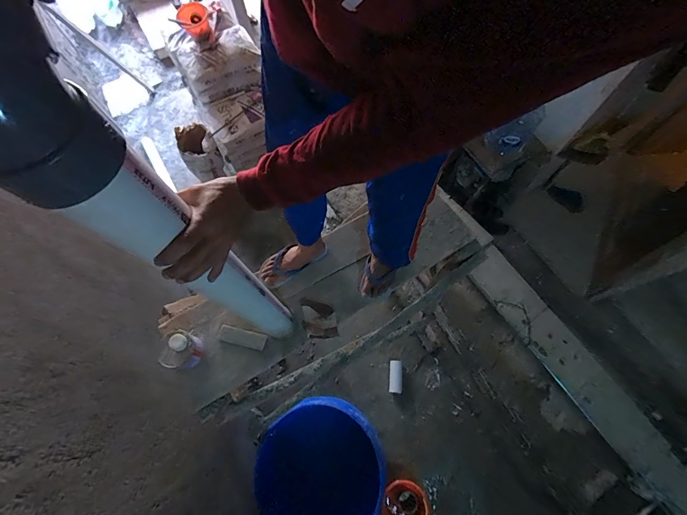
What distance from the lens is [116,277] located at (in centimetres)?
142.2

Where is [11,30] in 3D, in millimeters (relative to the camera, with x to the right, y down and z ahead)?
(-212, -145, 213)

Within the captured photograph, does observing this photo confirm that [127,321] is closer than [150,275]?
Yes

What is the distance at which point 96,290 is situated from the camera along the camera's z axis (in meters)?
1.320

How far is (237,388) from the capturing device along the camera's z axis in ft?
3.339

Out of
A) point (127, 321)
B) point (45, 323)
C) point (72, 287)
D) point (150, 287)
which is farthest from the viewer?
point (150, 287)

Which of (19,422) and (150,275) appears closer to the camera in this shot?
(19,422)

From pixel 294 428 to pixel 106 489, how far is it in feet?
4.131

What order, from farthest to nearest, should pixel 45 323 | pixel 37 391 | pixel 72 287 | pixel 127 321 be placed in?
pixel 127 321
pixel 72 287
pixel 45 323
pixel 37 391

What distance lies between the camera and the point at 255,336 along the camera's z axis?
3.578ft

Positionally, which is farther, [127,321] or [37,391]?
[127,321]

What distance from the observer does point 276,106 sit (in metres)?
0.602

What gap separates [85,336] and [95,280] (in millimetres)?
250

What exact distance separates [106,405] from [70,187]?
3.711 feet

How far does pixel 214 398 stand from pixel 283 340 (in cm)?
25.8

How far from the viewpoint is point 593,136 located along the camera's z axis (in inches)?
23.35

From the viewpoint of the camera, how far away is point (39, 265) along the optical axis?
1137mm

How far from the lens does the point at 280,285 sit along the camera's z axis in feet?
3.686

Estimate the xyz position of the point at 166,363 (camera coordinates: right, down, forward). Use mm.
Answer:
(-517, 309, 974)

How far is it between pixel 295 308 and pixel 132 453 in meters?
0.705

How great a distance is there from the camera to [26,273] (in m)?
1.073

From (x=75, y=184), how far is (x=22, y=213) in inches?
48.09

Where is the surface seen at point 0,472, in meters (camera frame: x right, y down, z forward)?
(-0.726, 0.455, 0.704)
